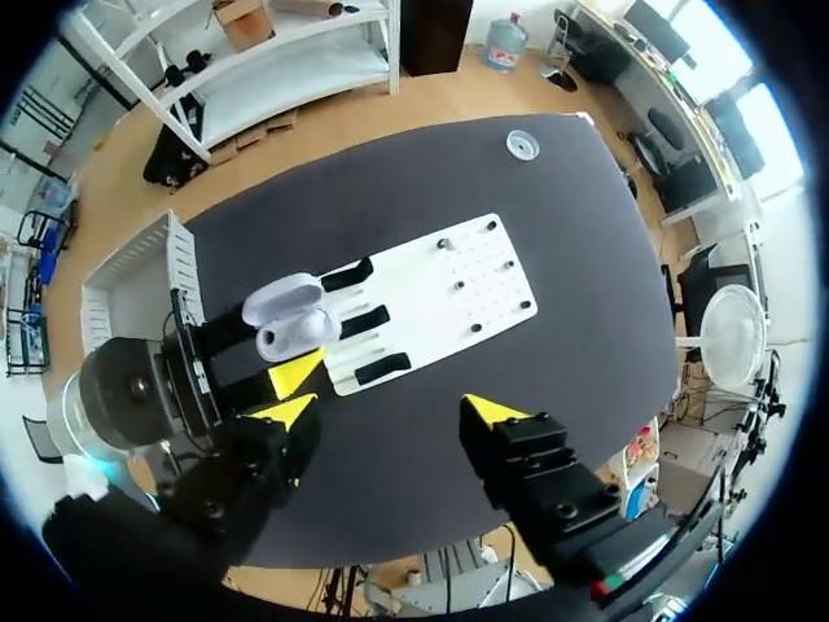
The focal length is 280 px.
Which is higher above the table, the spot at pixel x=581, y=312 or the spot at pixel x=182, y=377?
the spot at pixel x=182, y=377
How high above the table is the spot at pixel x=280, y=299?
219 mm
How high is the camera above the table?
358 mm
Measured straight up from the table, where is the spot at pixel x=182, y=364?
212 mm
